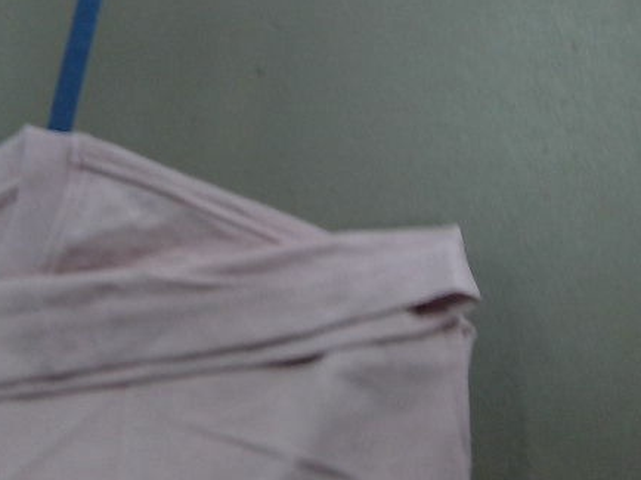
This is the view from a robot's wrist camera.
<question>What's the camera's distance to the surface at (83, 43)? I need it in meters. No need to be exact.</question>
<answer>~0.26 meters.</answer>
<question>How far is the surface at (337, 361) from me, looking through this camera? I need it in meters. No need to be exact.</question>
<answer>~0.22 meters.</answer>
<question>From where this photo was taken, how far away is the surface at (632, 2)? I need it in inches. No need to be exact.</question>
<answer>~10 inches.</answer>
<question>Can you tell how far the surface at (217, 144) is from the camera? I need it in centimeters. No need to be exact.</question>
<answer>~24 centimeters.</answer>
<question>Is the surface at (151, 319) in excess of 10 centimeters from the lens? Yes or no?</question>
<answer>Yes.</answer>
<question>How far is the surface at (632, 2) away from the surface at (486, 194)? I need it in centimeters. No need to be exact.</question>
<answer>~9 centimeters.</answer>
